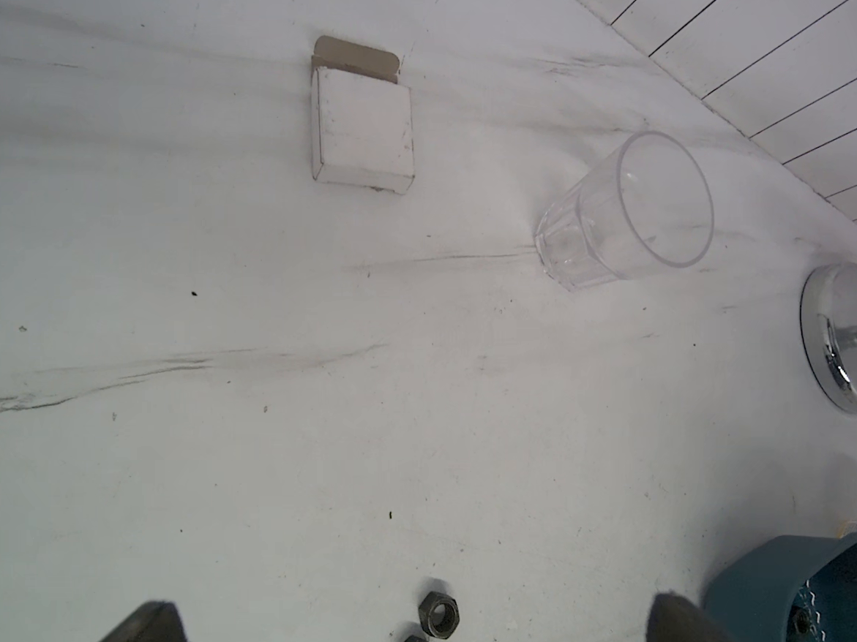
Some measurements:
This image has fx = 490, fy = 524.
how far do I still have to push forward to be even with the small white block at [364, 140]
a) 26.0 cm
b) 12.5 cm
a) 26.0 cm
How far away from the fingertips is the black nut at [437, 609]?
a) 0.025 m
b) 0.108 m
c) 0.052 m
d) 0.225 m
d) 0.225 m
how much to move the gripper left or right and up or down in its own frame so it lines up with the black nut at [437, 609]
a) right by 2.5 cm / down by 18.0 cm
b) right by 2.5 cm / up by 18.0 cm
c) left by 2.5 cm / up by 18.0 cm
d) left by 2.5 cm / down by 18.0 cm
a) right by 2.5 cm / down by 18.0 cm
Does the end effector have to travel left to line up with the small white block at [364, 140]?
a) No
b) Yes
b) Yes
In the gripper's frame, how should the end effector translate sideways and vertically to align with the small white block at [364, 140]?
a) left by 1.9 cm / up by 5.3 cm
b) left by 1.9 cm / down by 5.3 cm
a) left by 1.9 cm / up by 5.3 cm
